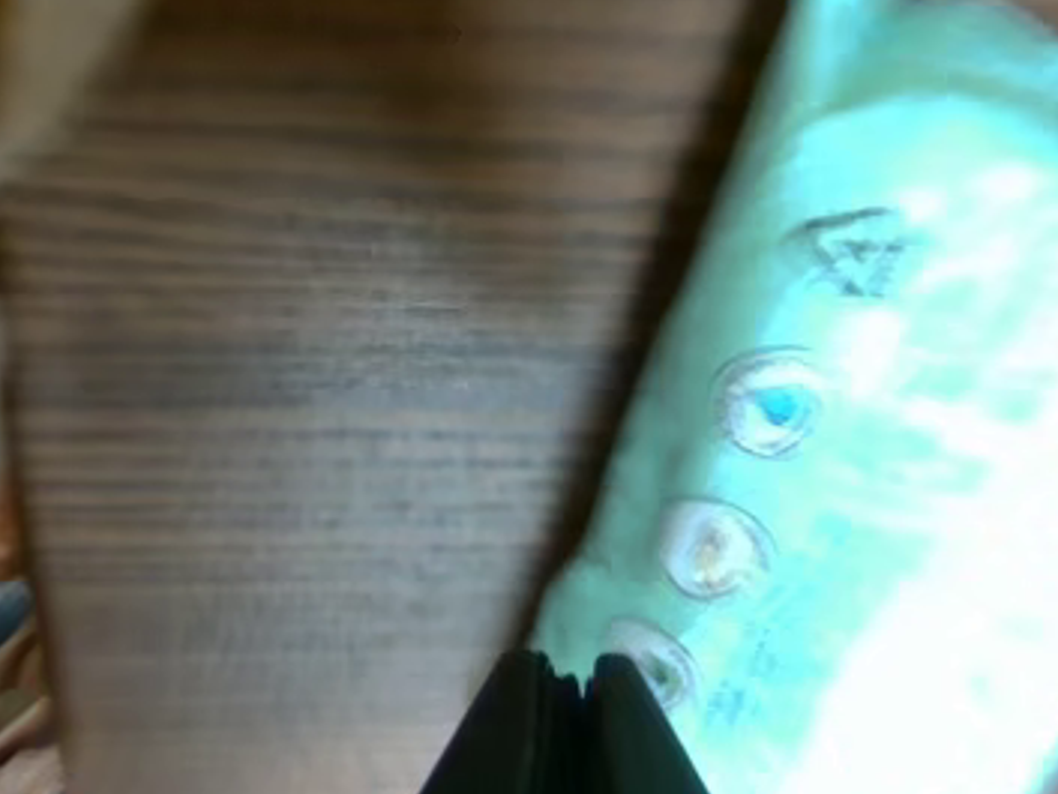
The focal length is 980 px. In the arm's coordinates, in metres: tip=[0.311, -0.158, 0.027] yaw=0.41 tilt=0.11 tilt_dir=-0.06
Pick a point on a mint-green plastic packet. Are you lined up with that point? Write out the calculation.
Mint-green plastic packet: pixel (1053, 337)
Where the gripper would land: (530, 462)
Offset right in the picture ≈ 0.053 m
Offset up in the picture ≈ 0.029 m
Picture right, in the arm's axes = (cos(yaw), sin(yaw)) = (cos(0.41), sin(0.41)) = (0.917, 0.399)
Picture up, in the arm's axes = (-sin(yaw), cos(yaw)) = (-0.399, 0.917)
Move = offset right × picture right + offset up × picture up = 0.053 × (0.917, 0.399) + 0.029 × (-0.399, 0.917) = (0.037, 0.048) m
New position = tip + move = (0.311, -0.158) + (0.037, 0.048) = (0.348, -0.110) m
Distance to move = √(0.037² + 0.048²) = 0.061 m
Lined up (within 0.02 m)? 0.061 ≥ 0.02, so no
